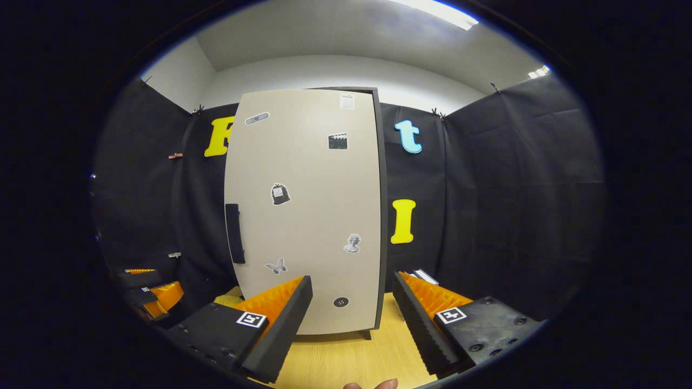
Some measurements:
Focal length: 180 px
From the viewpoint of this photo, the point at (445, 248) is 1.075 meters away.
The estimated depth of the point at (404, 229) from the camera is 1.082 meters.
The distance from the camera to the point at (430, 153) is 1.137 meters.
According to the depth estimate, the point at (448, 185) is 1.119 meters from the camera.
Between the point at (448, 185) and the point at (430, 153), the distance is 0.298 meters.
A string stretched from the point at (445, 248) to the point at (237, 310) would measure 1.323 meters.
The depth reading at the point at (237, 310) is 0.066 meters.
